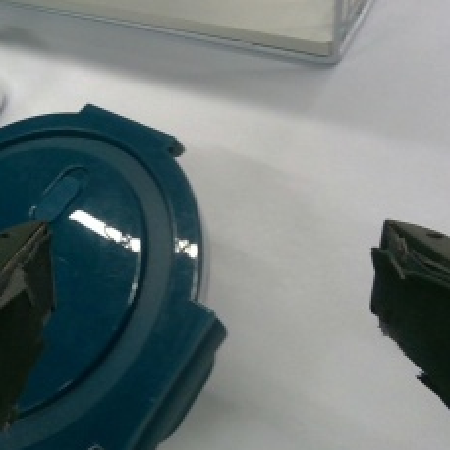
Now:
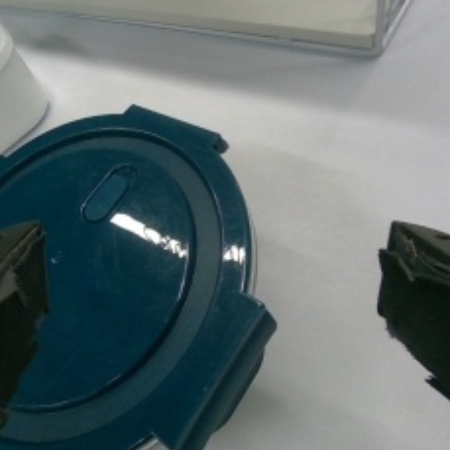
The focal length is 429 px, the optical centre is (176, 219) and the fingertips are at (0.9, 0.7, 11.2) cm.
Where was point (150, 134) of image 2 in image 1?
[105, 135]
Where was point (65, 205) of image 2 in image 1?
[15, 206]
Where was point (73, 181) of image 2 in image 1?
[24, 181]
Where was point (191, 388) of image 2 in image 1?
[137, 398]
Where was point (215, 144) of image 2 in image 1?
[170, 147]
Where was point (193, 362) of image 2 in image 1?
[141, 371]
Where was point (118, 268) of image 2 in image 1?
[68, 272]
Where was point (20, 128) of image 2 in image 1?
out of view
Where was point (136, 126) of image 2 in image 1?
[91, 126]
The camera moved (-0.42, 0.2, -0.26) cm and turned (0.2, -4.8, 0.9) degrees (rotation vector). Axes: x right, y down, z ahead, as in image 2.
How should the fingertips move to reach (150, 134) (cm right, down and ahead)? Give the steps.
Same point in image 1: (105, 135)
Lens distortion: small
Corrected for the turn = (105, 135) rotated by (-0.2, 4.8, -0.9) degrees = (140, 138)
Parallax in x = 140 − 150 = -10 px
Pixels from centre = 140 − 176 = -36 px
Depth = (focal length × move right − pixels from centre × move ahead) / parallax = (429 × (-0.42) − (-36) × (-0.26)) / (-10) = (-180.18 − 9.36) / (-10) = -189.54 / (-10) = 19.0 cm
Right of the camera = (x − centre x) × depth / focal length = (150 − 176) × 19.0 / 429 = -1.2 cm
Down from the camera = (y − centre y) × depth / focal length = (134 − 219) × 19.0 / 429 = -3.8 cm
From the fingertips = (right, down, depth) − fingertips = (-1.2, -3.8, 19.0) − (0.9, 0.7, 11.2) = (-2.1, -4.5, 7.8) cm
Would closing now pinch that exact spot? no
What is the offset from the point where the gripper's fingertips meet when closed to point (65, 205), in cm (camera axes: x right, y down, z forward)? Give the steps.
Same point in image 1: (15, 206)
Lens distortion: small, but the parallax is too slight for a reliable depth
Depth ≈ 17.7 cm
Right of the camera = (x − centre x) × depth / focal length = (65 − 176) × 17.7 / 429 = -4.6 cm
Down from the camera = (y − centre y) × depth / focal length = (205 − 219) × 17.7 / 429 = -0.6 cm
From the fingertips = (right, down, depth) − fingertips = (-4.6, -0.6, 17.7) − (0.9, 0.7, 11.2) = (-5.5, -1.3, 6.5) cm
Would closing now pinch that exact spot? no
